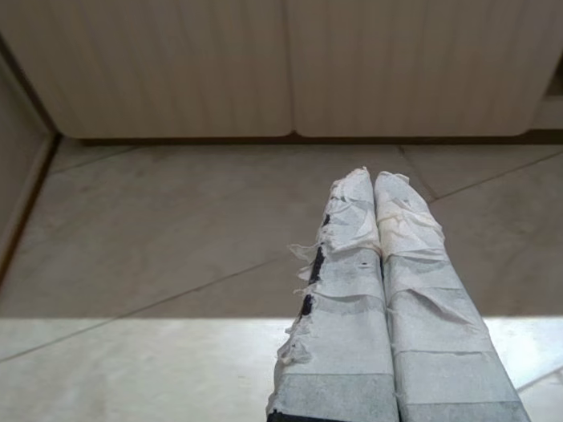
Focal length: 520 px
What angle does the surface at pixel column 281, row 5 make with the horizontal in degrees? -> around 88°
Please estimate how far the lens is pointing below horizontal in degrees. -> around 54°
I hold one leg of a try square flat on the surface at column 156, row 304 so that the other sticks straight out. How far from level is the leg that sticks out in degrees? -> around 90°
